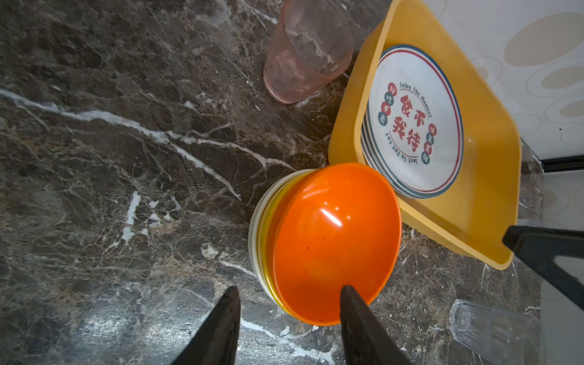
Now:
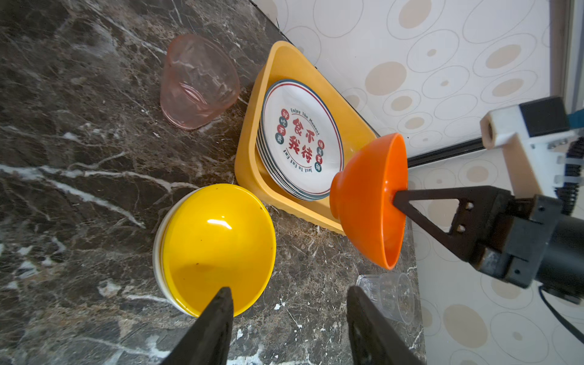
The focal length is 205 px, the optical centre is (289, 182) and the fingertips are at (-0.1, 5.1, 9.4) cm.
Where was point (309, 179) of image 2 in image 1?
[413, 172]
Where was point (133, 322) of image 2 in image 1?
[225, 287]
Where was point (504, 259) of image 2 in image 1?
out of view
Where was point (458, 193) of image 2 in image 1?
out of view
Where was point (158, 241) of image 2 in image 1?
[258, 215]
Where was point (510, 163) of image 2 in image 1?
out of view
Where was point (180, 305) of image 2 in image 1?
[266, 282]
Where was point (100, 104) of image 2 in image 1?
[213, 74]
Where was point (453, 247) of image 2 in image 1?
out of view
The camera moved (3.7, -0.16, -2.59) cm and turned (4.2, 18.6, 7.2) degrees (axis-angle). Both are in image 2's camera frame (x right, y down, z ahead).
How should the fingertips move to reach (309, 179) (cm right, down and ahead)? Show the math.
In image 1: (413, 172)
Lens distortion: small
Corrected for the turn = (413, 172) rotated by (-4.2, -18.6, -7.2) degrees = (334, 178)
Parallax in x = 334 - 309 = 25 px
Pixels from centre = 334 - 289 = 45 px
Depth = (focal length · move right - pixels from centre · move ahead) / parallax = (205 · 3.7 - 45 · (-2.59)) / 25 = (758.5 - (-116.55)) / 25 = 875.05 / 25 = 35.0 cm
Right of the camera = (x - centre x) · depth / focal length = (309 - 289) · 35.0 / 205 = 3.4 cm
Down from the camera = (y - centre y) · depth / focal length = (179 - 182) · 35.0 / 205 = -0.5 cm
Offset = (right, down, depth) - fingertips = (3.4, -0.5, 35.0) - (-0.1, 5.1, 9.4) = (3.5, -5.6, 25.6) cm
Between the fingers? no
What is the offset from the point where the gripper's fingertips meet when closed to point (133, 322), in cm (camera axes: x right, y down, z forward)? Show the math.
In image 1: (225, 287)
Lens distortion: small
Corrected for the turn = (225, 287) rotated by (-4.2, -18.6, -7.2) degrees = (154, 341)
Parallax in x = 154 - 133 = 21 px
Pixels from centre = 154 - 289 = -135 px
Depth = (focal length · move right - pixels from centre · move ahead) / parallax = (205 · 3.7 - (-135) · (-2.59)) / 21 = (758.5 - 349.65) / 21 = 408.85 / 21 = 19.5 cm
Right of the camera ≈ -14.9 cm
Down from the camera ≈ 12.5 cm
Offset = (right, down, depth) - fingertips = (-14.9, 12.5, 19.5) - (-0.1, 5.1, 9.4) = (-14.8, 7.4, 10.1) cm
Between the fingers? no
